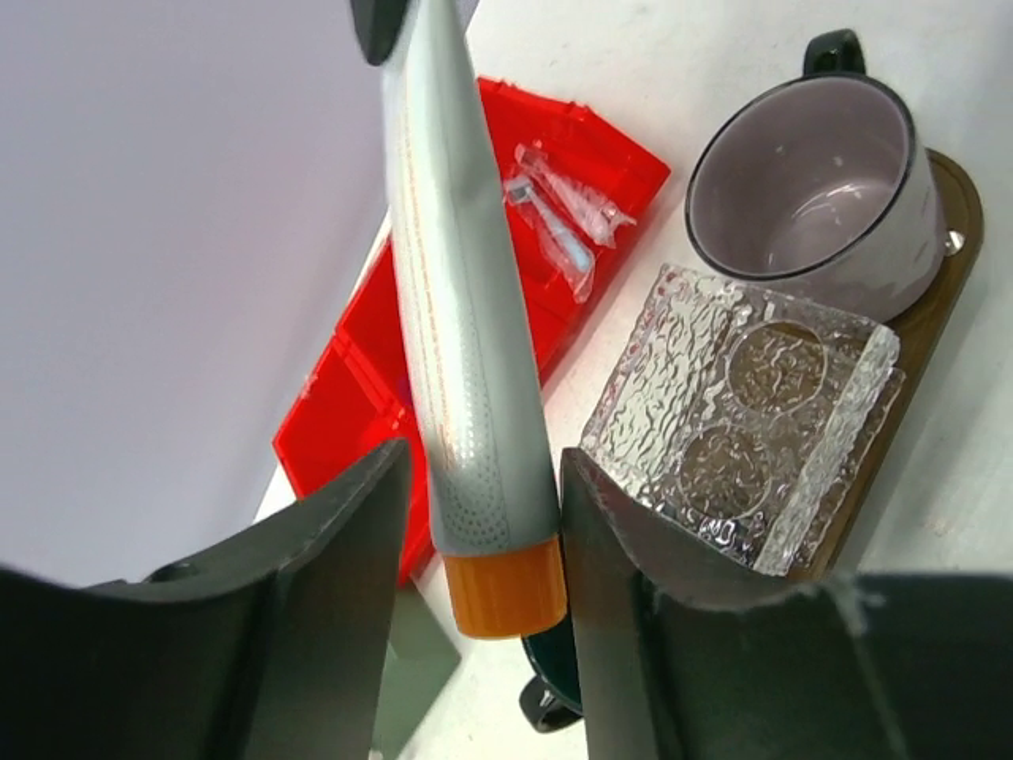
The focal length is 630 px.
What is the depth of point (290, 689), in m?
0.067
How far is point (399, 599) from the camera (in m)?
0.470
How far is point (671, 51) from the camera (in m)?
0.455
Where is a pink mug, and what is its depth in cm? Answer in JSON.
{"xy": [809, 182], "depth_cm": 30.2}
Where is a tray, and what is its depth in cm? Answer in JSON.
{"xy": [955, 198], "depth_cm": 27.9}
